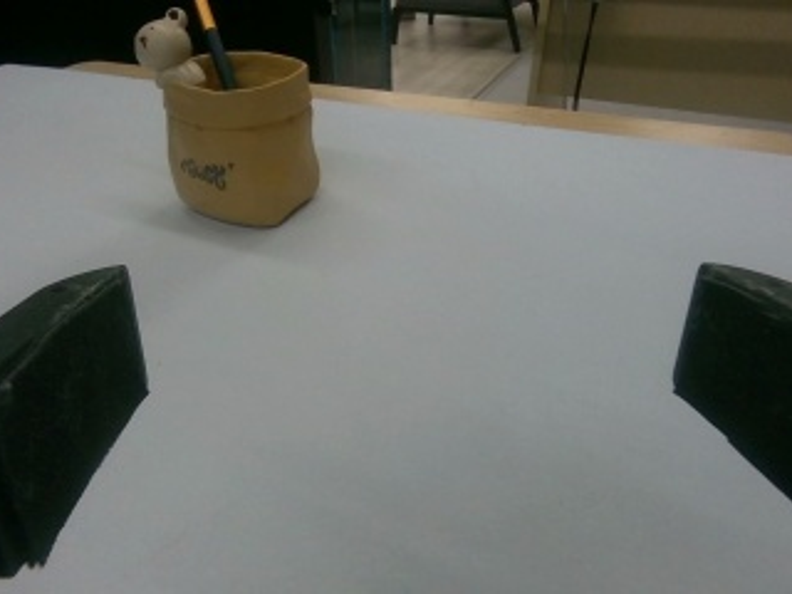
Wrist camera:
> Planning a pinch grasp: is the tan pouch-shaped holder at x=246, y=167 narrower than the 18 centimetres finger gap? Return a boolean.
true
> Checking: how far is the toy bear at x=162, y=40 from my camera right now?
Roughly 26.0 centimetres.
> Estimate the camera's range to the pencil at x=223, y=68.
It's about 30.1 centimetres away.
